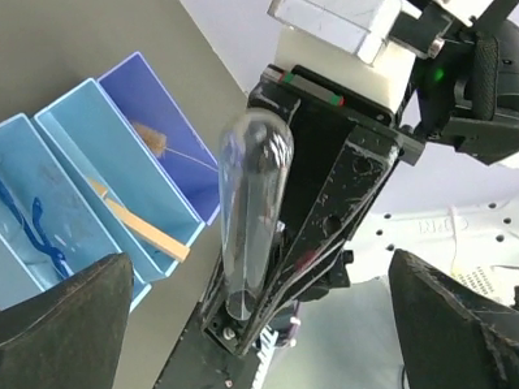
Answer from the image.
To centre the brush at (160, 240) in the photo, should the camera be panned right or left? Left.
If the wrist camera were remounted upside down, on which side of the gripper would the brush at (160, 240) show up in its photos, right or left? Right.
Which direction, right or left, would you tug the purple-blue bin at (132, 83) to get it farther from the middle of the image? Left.
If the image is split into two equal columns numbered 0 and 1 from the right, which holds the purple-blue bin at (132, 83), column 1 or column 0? Column 1.
